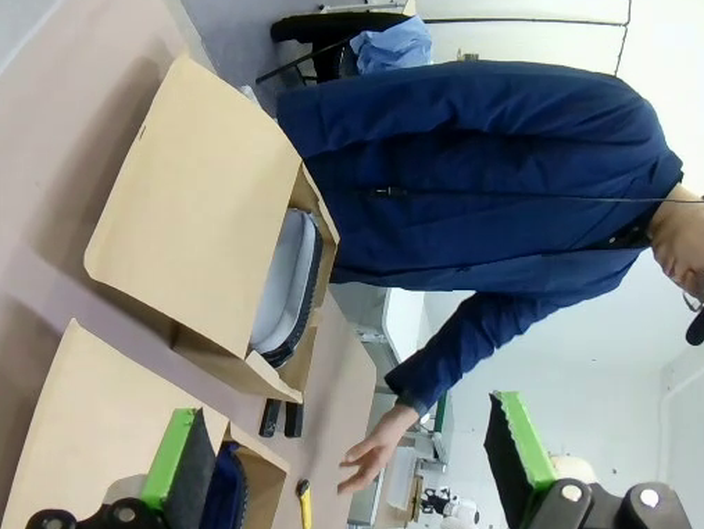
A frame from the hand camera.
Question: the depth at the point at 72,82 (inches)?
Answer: 13.4 in.

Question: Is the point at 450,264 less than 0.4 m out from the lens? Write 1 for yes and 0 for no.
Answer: 0

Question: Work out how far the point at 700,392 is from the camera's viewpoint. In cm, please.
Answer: 325.7 cm.

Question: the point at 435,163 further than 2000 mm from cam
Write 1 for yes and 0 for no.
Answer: 0

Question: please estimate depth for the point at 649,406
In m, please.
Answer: 3.527 m.

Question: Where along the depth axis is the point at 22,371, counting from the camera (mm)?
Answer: 311 mm.

